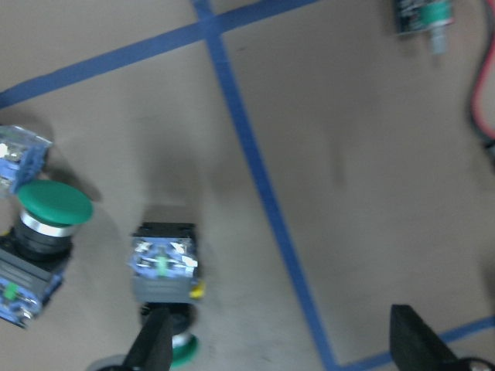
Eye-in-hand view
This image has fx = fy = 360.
(1) What translation, sideways and vertical only, points the jaws at the green button located at 56,202 in centimetres? Count left and down as positive.
Solution: [11.6, -4.5]
(2) What is the remaining forward travel for the fingers to reach the green button located at 56,202 in centimetres?
Solution: 3.6
